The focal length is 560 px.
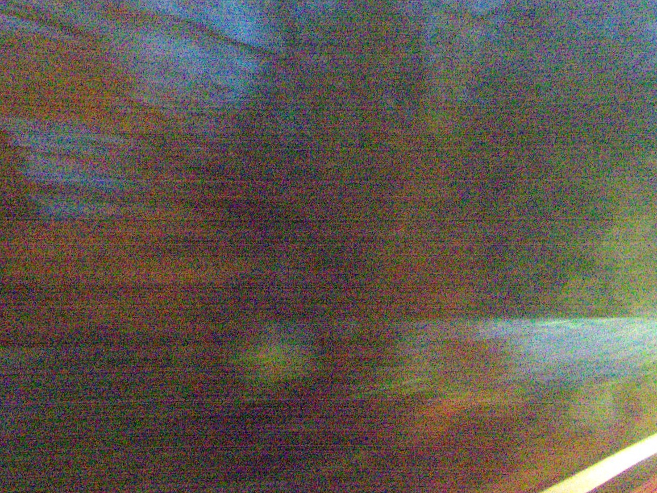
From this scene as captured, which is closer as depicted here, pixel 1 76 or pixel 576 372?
pixel 1 76

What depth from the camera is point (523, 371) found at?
10652mm

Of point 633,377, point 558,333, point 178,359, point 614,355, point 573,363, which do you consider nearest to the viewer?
point 178,359

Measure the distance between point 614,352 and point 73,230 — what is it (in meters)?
12.4

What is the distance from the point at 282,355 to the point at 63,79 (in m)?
6.77

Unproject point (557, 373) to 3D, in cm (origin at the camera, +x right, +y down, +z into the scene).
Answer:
(410, 220, 1009)

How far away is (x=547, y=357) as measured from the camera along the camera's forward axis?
12.0 metres

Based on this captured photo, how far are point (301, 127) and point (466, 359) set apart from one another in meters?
9.74

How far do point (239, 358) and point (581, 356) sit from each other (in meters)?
7.62

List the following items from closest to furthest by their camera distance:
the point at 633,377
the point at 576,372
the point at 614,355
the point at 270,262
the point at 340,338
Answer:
the point at 270,262 → the point at 340,338 → the point at 633,377 → the point at 576,372 → the point at 614,355

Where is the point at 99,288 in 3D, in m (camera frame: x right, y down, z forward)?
(-1.17, 0.20, 2.85)

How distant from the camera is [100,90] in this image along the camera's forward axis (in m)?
2.54

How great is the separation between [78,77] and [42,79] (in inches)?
8.9

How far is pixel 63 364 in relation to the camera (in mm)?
6853

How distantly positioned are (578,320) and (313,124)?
19.1 m

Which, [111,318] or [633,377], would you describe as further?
[633,377]

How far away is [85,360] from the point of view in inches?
236

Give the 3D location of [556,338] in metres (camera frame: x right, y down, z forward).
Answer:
(6.17, 2.40, 15.32)

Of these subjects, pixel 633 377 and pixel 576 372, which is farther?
pixel 576 372

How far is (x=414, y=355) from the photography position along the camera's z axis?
7227 mm

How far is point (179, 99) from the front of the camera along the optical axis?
2.80 m

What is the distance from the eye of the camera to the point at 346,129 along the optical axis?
3584 mm

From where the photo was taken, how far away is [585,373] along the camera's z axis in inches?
382
